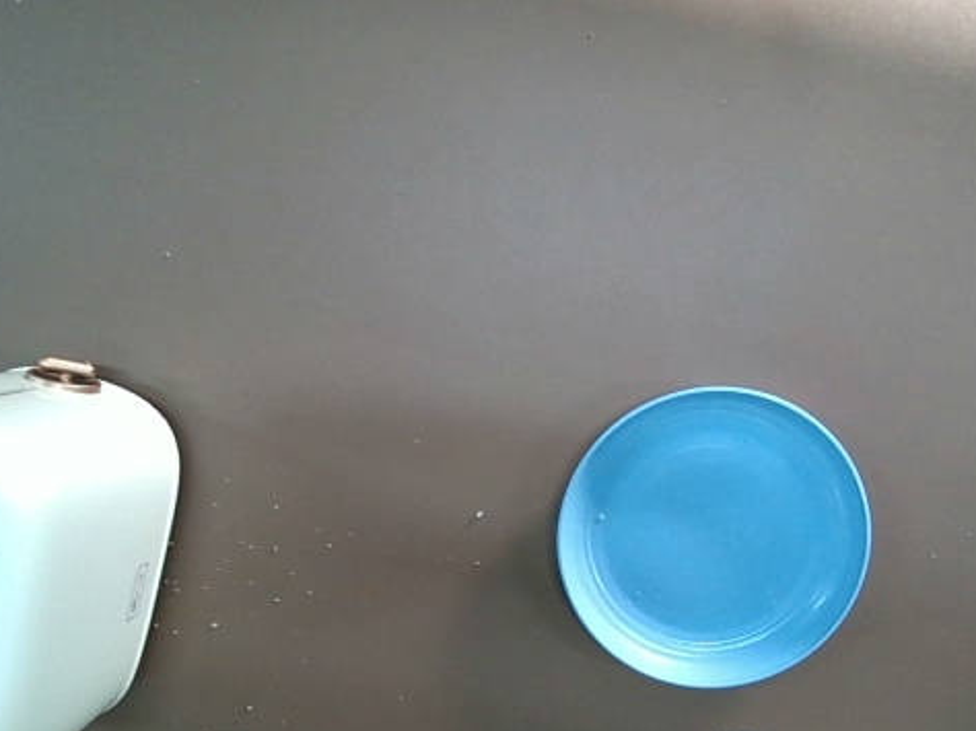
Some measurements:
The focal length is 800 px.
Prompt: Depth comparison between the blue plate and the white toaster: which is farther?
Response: the blue plate

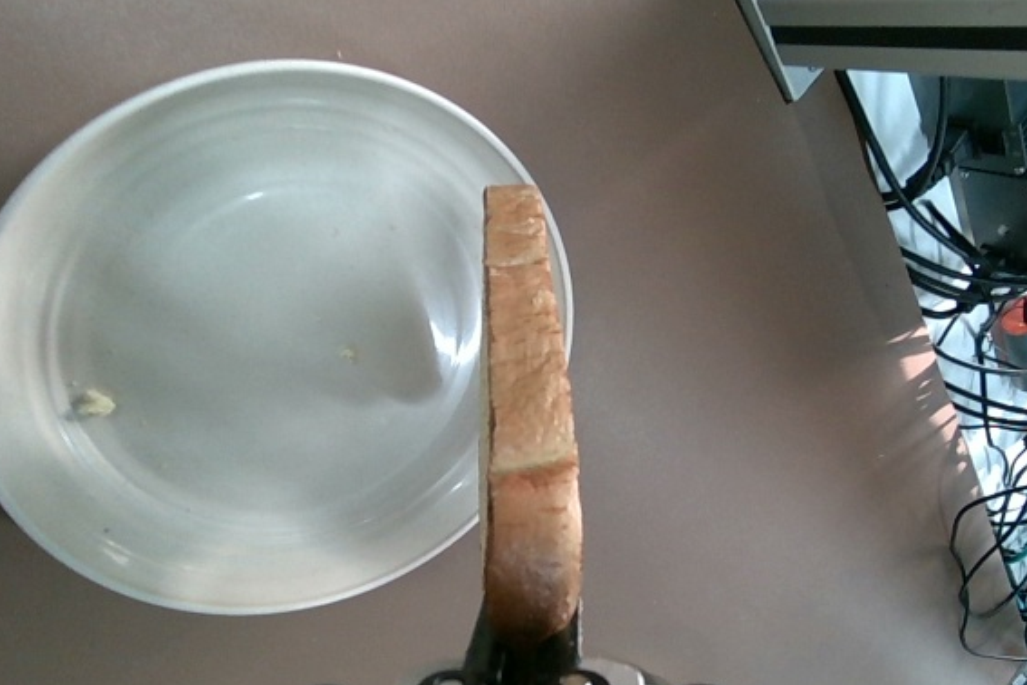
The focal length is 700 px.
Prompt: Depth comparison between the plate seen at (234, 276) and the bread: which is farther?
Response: the plate

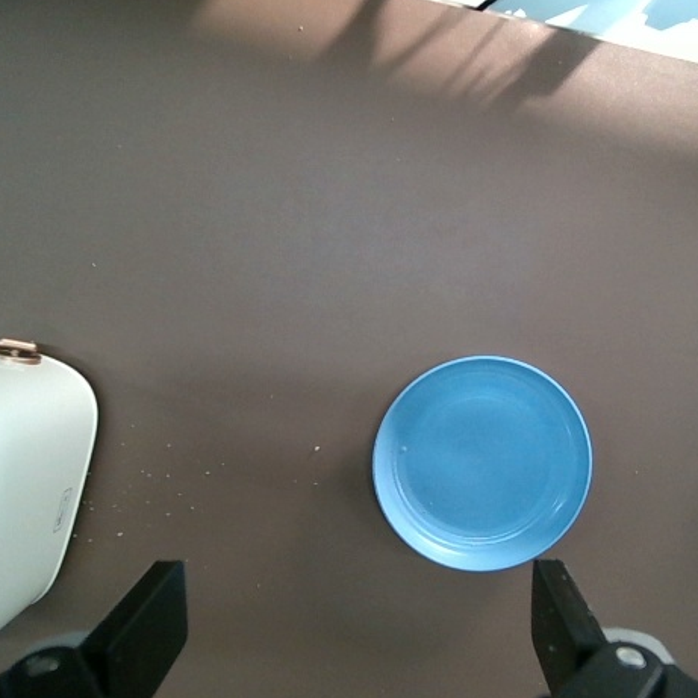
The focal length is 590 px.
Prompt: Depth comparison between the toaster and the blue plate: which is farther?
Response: the blue plate

